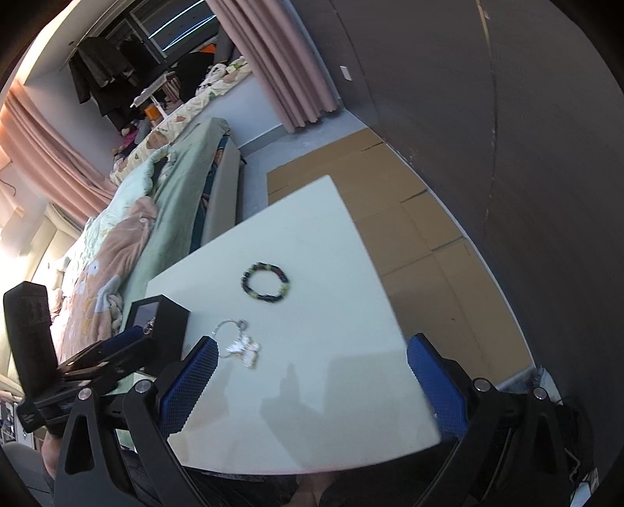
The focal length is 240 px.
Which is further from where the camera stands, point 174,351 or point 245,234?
point 245,234

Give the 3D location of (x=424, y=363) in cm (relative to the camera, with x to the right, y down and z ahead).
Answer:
(4.8, 4.1, 8.8)

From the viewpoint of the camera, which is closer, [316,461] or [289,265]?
[316,461]

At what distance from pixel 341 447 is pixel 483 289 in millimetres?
617

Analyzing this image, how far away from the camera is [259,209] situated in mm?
1224

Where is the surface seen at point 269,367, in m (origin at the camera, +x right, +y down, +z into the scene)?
(-0.044, 0.105, 0.235)

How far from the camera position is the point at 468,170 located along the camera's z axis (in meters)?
0.496

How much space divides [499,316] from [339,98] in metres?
1.695

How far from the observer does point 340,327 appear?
0.736 feet

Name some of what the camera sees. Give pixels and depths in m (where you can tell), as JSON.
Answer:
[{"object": "box", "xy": [167, 321], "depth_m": 0.292}, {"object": "butterfly ring", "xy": [240, 344]}]

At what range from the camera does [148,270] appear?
0.505 meters

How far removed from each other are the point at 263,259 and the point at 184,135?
5.653 feet

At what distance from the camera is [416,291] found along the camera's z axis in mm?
650

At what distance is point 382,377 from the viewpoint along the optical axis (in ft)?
0.593

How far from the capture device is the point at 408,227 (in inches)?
30.40

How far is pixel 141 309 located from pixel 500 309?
83.6 centimetres

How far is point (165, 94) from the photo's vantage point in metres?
1.612

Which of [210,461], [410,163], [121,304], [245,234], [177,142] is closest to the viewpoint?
[210,461]
